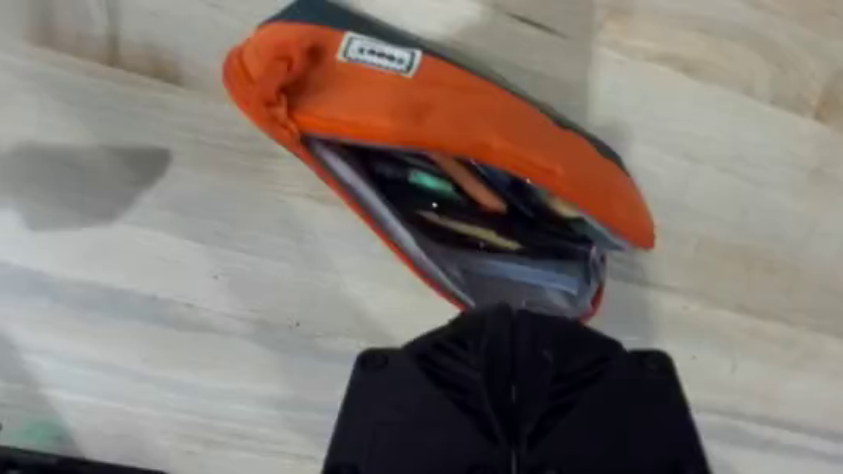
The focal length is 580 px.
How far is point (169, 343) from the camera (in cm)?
38.8
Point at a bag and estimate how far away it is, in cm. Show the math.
Position in the image: (490, 190)
Endpoints: (371, 226), (502, 81)
Apparent size = √((502 - 371)² + (226 - 81)²) = 195 px
True size ≈ 10.0 cm
Distance = focal length × true size / apparent size = 580 × 10.0 / 195 = 29.7 cm
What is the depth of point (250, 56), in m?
0.263
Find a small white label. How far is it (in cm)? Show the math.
Position in the image: (370, 52)
Endpoints: (342, 45), (418, 64)
Apparent size = √((418 - 342)² + (64 - 45)²) = 78 px
True size ≈ 3.7 cm
Distance = focal length × true size / apparent size = 580 × 3.7 / 78 = 27.5 cm
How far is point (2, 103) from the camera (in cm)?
31.4
